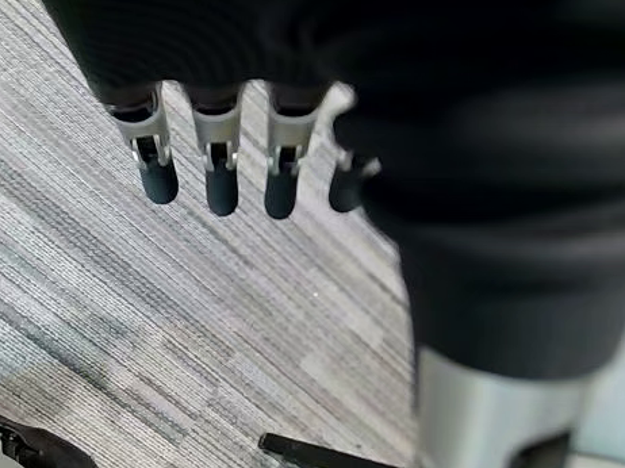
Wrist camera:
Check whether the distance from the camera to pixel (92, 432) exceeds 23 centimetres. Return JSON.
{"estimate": true}
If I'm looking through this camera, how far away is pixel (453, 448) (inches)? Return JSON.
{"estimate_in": 2.4}
